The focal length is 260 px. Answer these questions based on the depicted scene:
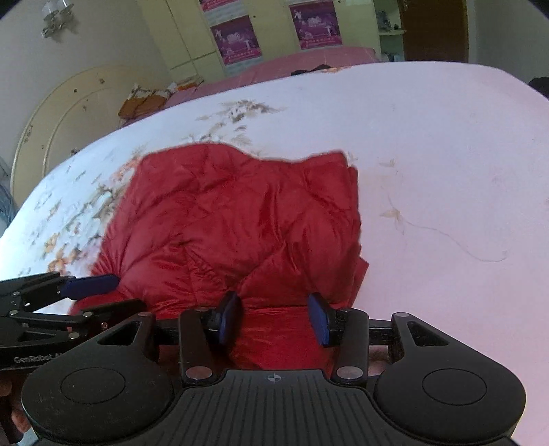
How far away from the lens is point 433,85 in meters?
0.363

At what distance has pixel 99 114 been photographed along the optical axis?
1.336m

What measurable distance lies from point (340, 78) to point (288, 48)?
196.0 cm

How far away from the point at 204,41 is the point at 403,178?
8.189 ft

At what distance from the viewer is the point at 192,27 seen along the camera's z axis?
169.0 centimetres

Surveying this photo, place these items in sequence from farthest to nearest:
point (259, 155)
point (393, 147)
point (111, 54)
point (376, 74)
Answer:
point (111, 54), point (376, 74), point (259, 155), point (393, 147)

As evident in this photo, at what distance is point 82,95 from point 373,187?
6.302 feet

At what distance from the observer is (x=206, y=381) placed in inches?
2.19

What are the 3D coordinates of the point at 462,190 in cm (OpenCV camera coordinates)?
(19.1, -4.7, 21.2)

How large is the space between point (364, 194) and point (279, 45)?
7.622ft

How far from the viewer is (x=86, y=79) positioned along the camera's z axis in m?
1.165

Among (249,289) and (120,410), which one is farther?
(249,289)

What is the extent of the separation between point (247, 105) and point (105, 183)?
34.2 cm

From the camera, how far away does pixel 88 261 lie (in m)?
0.309

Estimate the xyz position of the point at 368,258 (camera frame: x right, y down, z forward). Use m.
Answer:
(0.075, 0.018, 0.201)

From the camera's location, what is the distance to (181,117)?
54.1cm

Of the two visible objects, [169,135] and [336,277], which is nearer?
[336,277]

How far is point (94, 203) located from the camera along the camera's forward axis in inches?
16.27

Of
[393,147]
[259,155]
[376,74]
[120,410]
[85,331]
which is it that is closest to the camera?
[120,410]

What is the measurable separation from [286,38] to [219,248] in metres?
2.406

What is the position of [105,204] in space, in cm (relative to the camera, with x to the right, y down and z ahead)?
(-31.5, -5.7, 39.4)

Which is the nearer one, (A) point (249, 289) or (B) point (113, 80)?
(A) point (249, 289)

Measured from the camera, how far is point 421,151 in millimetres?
263
